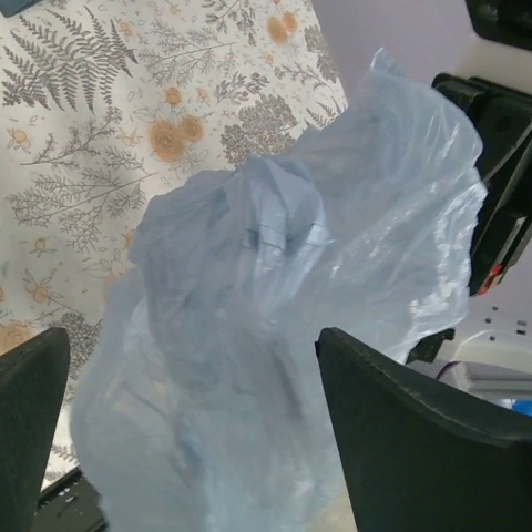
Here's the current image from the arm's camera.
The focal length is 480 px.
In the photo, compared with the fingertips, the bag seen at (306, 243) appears higher.
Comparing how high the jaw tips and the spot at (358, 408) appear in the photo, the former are higher.
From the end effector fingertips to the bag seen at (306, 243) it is 2.0 inches.
